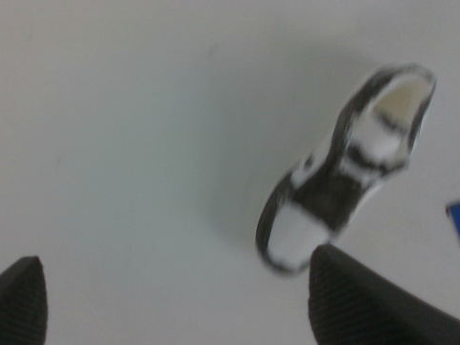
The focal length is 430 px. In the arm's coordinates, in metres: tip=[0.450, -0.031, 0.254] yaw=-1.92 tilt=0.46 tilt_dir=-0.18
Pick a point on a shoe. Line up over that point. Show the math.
Shoe: pixel (321, 192)
Spot straight below the gripper: (198, 236)
Offset right in the picture ≈ 0.083 m
Offset up in the picture ≈ 0.030 m
Picture right, in the arm's axes = (cos(yaw), sin(yaw)) = (cos(-1.92), sin(-1.92)) = (-0.342, -0.940)
Picture up, in the arm's axes = (-sin(yaw), cos(yaw)) = (0.940, -0.342)
Move = offset right · picture right + offset up · picture up = 0.083 · (-0.342, -0.940) + 0.030 · (0.940, -0.342) = (0.000, -0.088) m
New position = tip + move = (0.450, -0.031) + (0.000, -0.088) = (0.450, -0.119) m
Distance to move = √(0.000² + (-0.088)²) = 0.088 m
Lined up already (within 0.02 m)? 0.088 ≥ 0.02, so no
